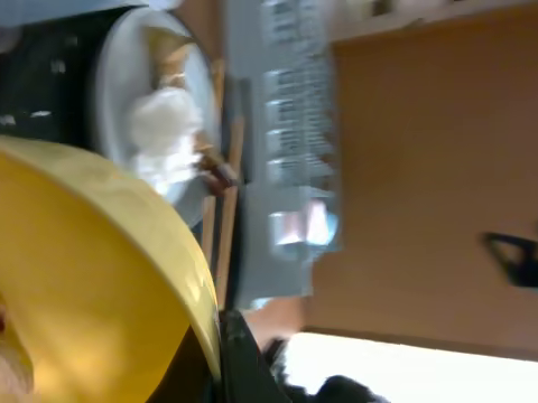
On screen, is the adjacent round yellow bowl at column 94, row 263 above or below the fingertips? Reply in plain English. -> In the frame, the adjacent round yellow bowl at column 94, row 263 is above the fingertips.
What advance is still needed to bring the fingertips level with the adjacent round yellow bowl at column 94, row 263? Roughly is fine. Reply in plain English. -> In the gripper's forward direction, the gap from the tips to the adjacent round yellow bowl at column 94, row 263 measures 0.04m.
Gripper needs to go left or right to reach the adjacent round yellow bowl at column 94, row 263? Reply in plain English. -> To center on the adjacent round yellow bowl at column 94, row 263, the arm must translate left.
